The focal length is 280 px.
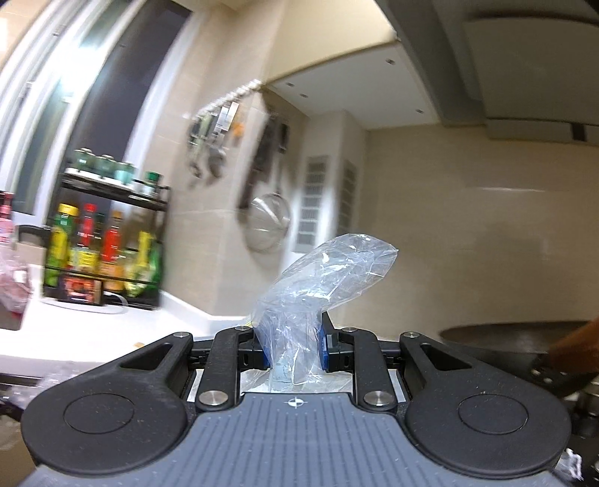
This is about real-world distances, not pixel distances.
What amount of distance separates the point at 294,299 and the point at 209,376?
54mm

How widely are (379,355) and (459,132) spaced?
34.08 inches

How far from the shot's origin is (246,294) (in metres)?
0.758

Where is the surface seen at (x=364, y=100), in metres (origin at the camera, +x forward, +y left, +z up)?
(0.748, -0.192, 0.454)

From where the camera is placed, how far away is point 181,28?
0.987 meters

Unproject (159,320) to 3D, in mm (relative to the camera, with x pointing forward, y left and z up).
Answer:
(734, 409, -199)

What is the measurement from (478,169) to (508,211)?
150 mm

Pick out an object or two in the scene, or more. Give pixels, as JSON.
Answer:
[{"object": "pan", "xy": [505, 333]}]

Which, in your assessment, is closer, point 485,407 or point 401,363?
point 485,407

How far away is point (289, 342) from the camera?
10.2cm

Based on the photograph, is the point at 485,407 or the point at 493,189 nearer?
the point at 485,407

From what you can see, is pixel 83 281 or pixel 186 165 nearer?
pixel 83 281

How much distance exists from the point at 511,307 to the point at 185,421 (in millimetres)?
753

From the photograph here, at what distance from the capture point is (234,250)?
0.722 meters

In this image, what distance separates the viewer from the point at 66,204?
0.668 metres

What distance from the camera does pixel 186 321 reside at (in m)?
0.746

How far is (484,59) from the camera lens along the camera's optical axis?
0.379 meters

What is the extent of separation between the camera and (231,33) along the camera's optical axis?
39.78 inches
